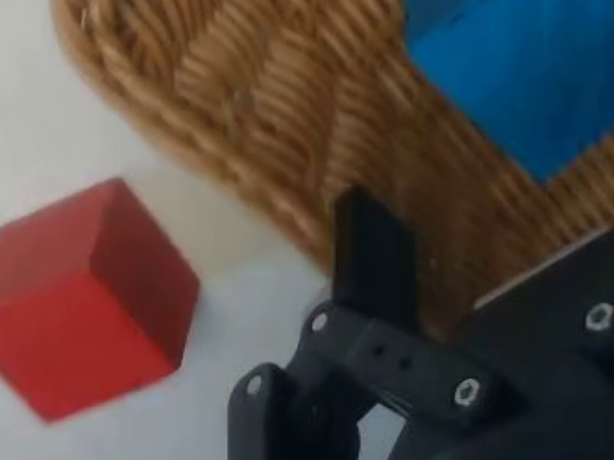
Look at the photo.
Q1. Calculate the distance from the woven basket seen at (232, 63) to the blue cube seen at (552, 19). Give it in m.
A1. 0.088m

Q2. How far away does the red cube seen at (76, 298) sit from the point where this was shot (m)?
A2. 0.331m

Q3. camera to the blue cube seen at (552, 19) distance pls
Give it in m.
A3. 0.249m

Q4. Camera-to-woven basket seen at (232, 63) range (m)?
A4. 0.296m

Q5. Tell me the distance between the camera and the spot at pixel (463, 115). Give it in m.
A5. 0.329m

Q6. What's the camera's distance to the spot at pixel (76, 375) (m)?
A6. 0.349m

Q7. Say the depth of the spot at pixel (378, 115). Give it in m.
A7. 0.323m

Q8. Could you estimate how far the spot at pixel (367, 13) is from the camera (m)?
A8. 0.315m

